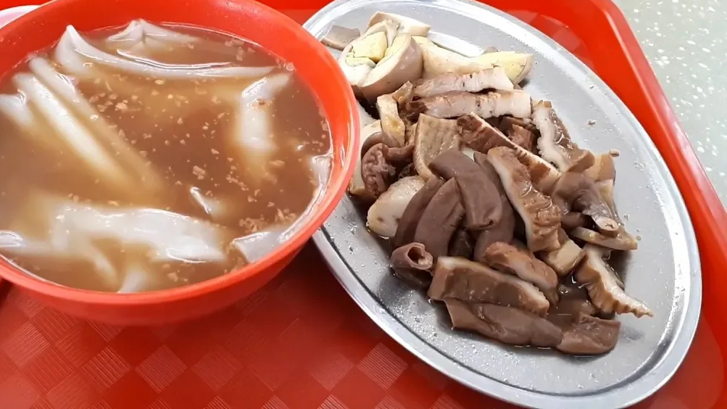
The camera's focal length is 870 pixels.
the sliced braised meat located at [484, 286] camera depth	37 centimeters
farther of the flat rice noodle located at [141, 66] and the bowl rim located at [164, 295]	the flat rice noodle
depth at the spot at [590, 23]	50 centimeters
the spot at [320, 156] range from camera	36 centimeters
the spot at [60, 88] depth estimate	37 centimeters
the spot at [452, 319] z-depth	36 centimeters
